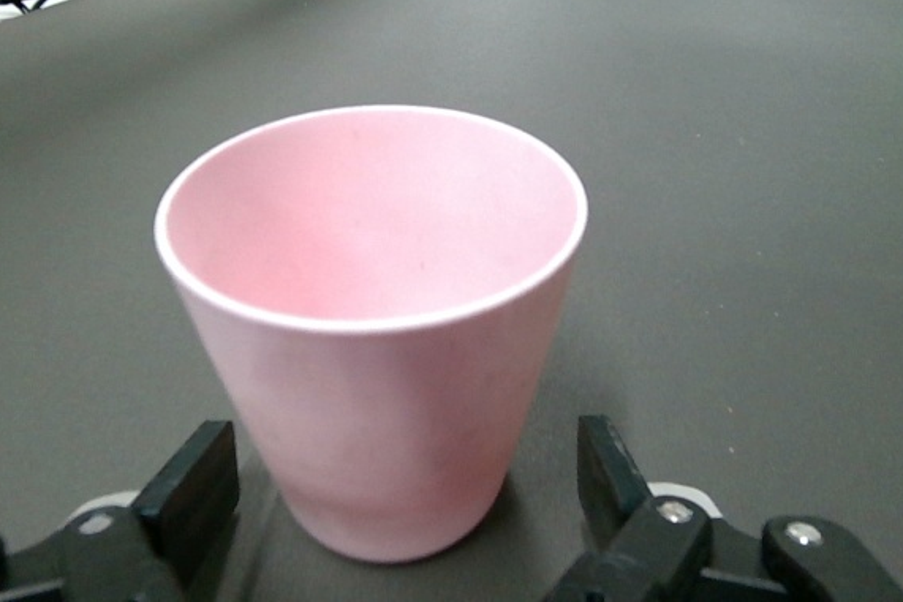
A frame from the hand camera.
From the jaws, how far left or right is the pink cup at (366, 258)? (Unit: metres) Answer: left: 0.01
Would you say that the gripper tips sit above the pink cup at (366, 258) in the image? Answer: no
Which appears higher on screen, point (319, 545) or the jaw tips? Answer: the jaw tips
